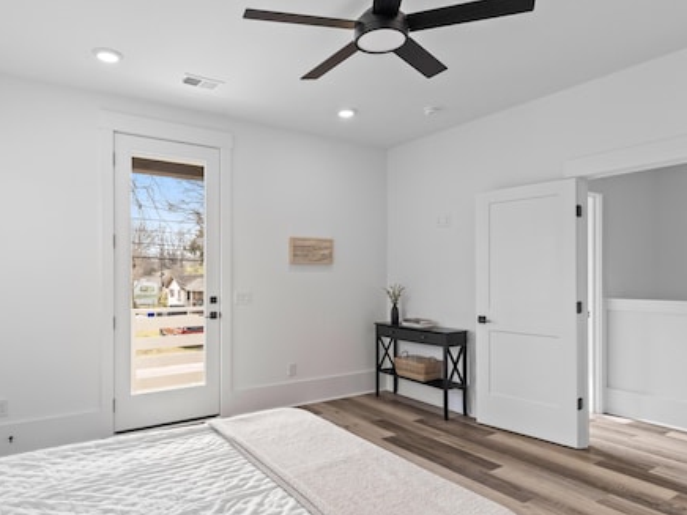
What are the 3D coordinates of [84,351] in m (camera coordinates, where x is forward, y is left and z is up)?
(3.22, 1.93, -0.70)

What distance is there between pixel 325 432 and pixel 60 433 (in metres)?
2.26

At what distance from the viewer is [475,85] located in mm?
3538

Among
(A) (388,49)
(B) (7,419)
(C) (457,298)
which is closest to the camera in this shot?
(A) (388,49)

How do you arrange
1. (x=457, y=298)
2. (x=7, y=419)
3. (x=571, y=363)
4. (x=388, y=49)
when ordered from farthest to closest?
(x=457, y=298), (x=571, y=363), (x=7, y=419), (x=388, y=49)

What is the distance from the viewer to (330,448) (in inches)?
73.9

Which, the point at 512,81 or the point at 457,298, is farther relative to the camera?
the point at 457,298

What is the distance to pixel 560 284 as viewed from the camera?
11.8 feet

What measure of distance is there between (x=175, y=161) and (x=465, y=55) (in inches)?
90.1

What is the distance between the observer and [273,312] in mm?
4236

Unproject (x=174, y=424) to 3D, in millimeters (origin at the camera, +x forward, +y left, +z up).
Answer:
(3614, 1402, -1380)

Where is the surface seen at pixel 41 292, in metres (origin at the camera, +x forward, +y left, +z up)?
(3.07, 2.15, -0.25)

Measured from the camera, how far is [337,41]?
9.27 ft

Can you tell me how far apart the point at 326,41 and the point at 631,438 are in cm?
364

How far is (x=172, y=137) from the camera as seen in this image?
3.68m

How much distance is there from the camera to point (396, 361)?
4501 millimetres

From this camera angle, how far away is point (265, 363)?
415 centimetres

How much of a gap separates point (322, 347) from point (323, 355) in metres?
0.08

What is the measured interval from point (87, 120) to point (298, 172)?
1872 millimetres

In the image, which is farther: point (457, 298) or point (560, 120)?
point (457, 298)

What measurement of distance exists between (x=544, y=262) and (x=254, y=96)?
2.56m

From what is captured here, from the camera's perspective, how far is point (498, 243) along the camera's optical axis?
13.0 ft
